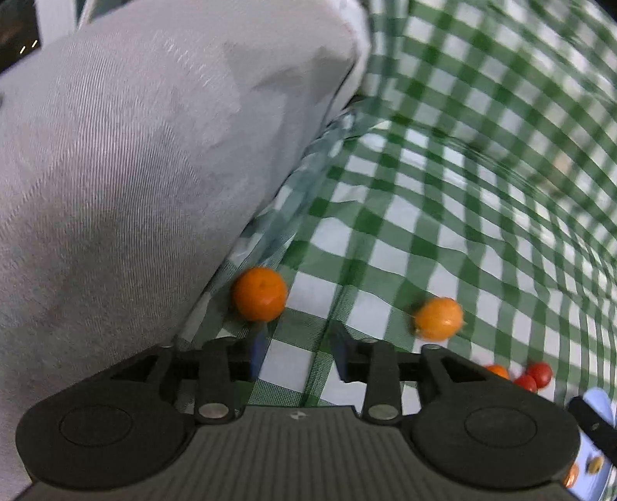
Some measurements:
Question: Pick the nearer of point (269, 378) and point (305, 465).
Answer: Point (305, 465)

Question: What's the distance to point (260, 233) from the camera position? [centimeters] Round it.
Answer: 20 cm

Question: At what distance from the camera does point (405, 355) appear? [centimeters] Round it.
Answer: 10 cm

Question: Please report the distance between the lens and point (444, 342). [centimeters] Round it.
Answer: 22 cm

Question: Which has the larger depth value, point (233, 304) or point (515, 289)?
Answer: Point (515, 289)

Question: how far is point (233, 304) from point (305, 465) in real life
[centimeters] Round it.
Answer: 16 cm

